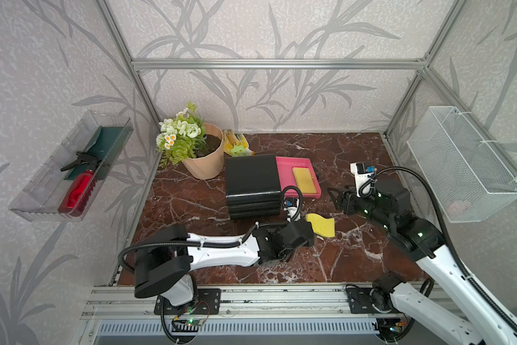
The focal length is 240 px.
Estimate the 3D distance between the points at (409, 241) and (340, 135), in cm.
79.1
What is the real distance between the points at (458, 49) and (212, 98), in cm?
97.4
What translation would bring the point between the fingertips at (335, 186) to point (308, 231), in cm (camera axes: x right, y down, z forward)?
-10.7, 9.7, -13.0
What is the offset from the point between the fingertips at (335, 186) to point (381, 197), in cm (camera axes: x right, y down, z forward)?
4.6, -0.1, -19.1
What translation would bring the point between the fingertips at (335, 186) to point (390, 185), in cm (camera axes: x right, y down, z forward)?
6.9, -2.9, -18.7
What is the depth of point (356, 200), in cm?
63.0
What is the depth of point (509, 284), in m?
0.660
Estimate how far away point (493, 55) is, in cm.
70.8
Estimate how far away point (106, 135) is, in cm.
78.3
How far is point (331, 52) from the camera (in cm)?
95.0
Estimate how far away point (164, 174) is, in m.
1.074
